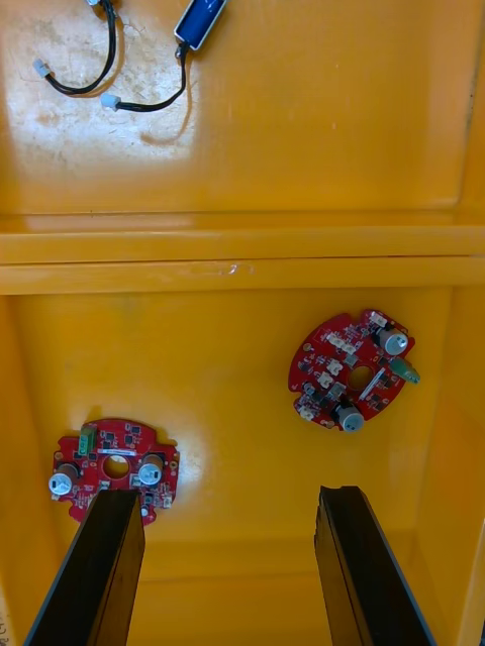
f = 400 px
In this picture, how far from the camera is the point at 447,338 (centimetres)? Leave out the unit.
Answer: 28.0
How distant is the point at 461,477 from the point at 33,278 (centimetres)? Leave out the unit.
Answer: 29.8
Hey, which is nearer the camera, the point at 248,303 or the point at 290,280?
Answer: point at 290,280
The point at 78,473 closer than 16 cm to the lens? (Y/N)
Answer: N
Tell which is farther away: the point at 33,278 or the point at 461,477.
Answer: point at 461,477
Tell me the distance between the point at 89,437 and the point at 290,280. In centimetres, please. Leave out the unit.
Answer: 18.6
Given 10 cm, is the point at 89,437 nearer the camera than that? (Y/N)
Answer: N
